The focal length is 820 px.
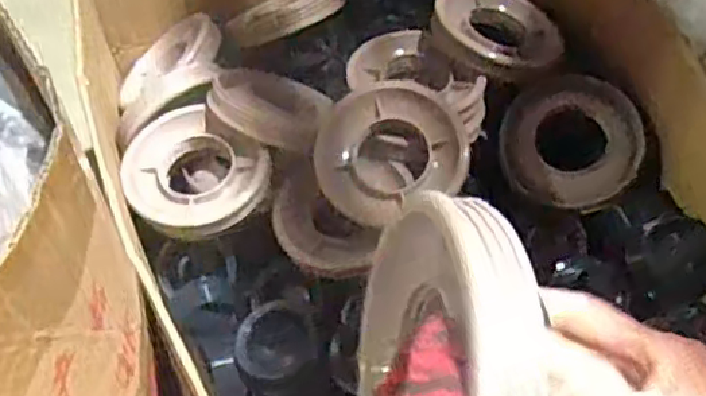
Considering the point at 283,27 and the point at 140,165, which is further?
the point at 283,27

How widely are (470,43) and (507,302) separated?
53.7 centimetres

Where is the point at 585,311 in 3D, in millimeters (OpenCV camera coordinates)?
(89, 44, 310)

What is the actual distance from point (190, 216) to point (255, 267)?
0.298 ft

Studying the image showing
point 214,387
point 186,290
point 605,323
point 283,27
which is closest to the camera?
point 605,323

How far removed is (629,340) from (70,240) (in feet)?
0.84

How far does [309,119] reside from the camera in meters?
0.73

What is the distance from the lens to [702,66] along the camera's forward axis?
0.63 meters

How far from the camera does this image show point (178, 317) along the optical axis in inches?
28.05

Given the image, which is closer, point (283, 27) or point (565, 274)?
point (565, 274)

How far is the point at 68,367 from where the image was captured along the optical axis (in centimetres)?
41.0

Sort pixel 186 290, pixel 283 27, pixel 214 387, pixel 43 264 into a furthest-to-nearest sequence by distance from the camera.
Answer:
pixel 283 27 → pixel 186 290 → pixel 214 387 → pixel 43 264

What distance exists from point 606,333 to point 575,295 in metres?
0.02

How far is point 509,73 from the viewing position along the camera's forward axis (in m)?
0.73

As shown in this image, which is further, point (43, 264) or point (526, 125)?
point (526, 125)

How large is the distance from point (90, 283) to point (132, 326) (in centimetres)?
9.0

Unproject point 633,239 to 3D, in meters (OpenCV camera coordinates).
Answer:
(0.236, 0.035, 0.682)

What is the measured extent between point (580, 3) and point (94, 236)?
0.54 metres

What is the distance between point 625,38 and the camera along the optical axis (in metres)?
0.75

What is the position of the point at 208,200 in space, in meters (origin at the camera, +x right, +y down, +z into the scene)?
(-0.124, 0.002, 0.702)

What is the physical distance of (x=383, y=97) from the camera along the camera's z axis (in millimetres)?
697

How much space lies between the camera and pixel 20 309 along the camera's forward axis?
1.168 ft

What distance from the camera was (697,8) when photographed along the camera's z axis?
56.1 centimetres
